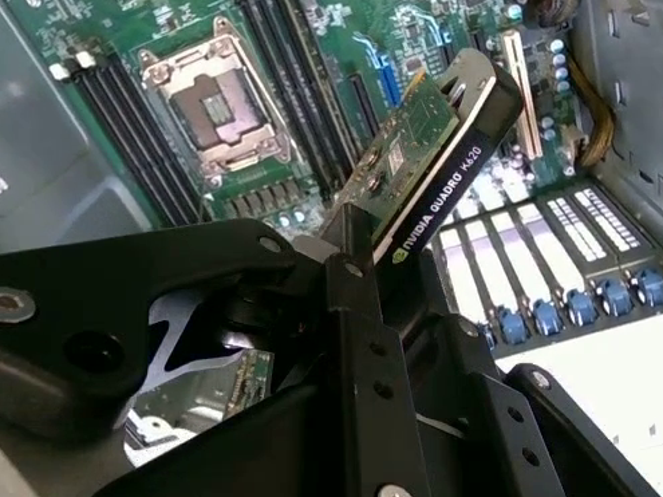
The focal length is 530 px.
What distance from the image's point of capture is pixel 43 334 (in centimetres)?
6.9

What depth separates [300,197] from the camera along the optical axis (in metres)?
0.401

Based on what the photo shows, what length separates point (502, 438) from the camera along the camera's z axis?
0.257 ft

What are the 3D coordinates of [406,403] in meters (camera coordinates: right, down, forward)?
(0.011, 0.024, 0.079)

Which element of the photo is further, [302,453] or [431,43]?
[431,43]

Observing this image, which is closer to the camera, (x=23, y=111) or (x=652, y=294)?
(x=652, y=294)

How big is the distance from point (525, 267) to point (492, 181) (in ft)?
0.272

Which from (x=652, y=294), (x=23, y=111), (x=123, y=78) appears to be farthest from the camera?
(x=123, y=78)

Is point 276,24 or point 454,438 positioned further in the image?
point 276,24

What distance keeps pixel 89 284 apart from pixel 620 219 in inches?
13.29

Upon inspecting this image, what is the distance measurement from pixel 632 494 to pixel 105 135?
0.385m

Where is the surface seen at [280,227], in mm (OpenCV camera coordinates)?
(-39, -16, 415)

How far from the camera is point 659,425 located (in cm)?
54.6

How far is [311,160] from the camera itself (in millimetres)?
384

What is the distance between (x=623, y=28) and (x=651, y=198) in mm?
95

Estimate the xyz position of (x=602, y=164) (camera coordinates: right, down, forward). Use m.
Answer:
(0.190, -0.059, 0.363)

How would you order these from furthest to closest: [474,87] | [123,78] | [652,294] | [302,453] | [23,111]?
[123,78], [23,111], [652,294], [474,87], [302,453]

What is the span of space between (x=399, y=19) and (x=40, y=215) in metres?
0.246

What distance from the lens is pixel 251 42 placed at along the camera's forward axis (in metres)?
0.347

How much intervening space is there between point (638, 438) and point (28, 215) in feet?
2.008

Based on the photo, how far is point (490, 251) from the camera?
0.363m

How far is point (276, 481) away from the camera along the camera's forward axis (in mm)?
68

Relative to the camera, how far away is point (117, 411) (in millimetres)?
69
